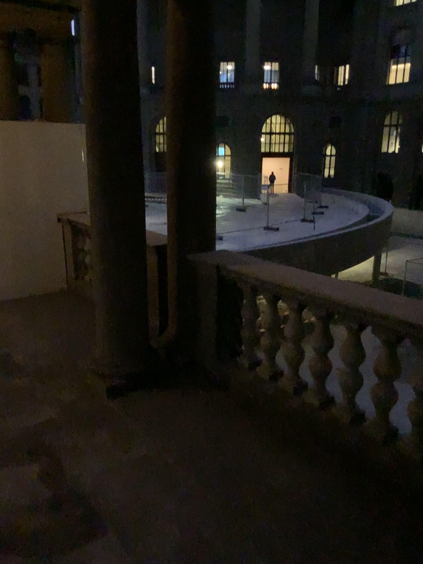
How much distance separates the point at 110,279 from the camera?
3.44m

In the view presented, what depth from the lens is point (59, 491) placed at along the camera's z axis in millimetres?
2514

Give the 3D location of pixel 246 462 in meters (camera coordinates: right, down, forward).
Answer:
(0.21, 1.10, 2.76)

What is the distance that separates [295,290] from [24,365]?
8.08 feet

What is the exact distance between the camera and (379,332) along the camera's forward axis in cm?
251

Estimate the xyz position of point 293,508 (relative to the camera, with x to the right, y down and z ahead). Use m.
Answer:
(0.42, 1.20, 2.40)

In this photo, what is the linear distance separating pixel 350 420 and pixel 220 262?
140cm

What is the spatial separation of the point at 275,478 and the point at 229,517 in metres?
0.40

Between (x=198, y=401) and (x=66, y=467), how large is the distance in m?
1.06

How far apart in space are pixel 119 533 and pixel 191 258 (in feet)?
6.84

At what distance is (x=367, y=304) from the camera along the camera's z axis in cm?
248

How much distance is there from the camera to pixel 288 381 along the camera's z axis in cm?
314

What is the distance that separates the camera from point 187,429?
121 inches

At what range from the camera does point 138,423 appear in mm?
3158

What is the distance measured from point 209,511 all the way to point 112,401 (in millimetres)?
1297

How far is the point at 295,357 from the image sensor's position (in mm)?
3076

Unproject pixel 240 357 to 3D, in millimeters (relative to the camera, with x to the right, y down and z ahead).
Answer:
(222, 611, 3521)

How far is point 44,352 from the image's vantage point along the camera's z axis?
421 centimetres
